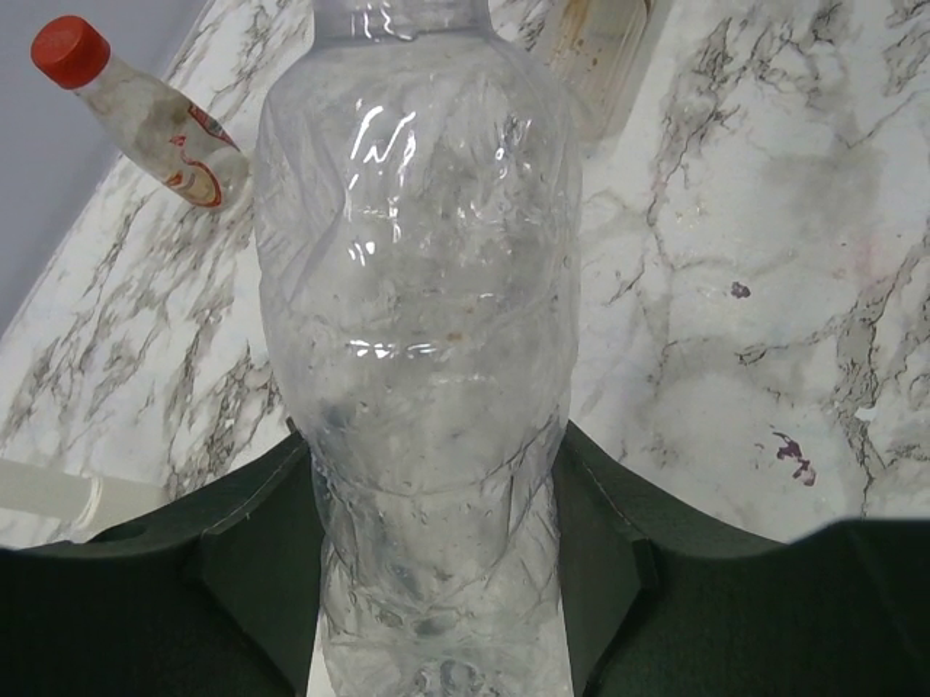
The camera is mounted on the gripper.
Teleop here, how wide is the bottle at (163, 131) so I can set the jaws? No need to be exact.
2 in
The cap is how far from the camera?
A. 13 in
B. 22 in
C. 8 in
A.
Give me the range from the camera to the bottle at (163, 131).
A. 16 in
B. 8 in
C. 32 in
A.
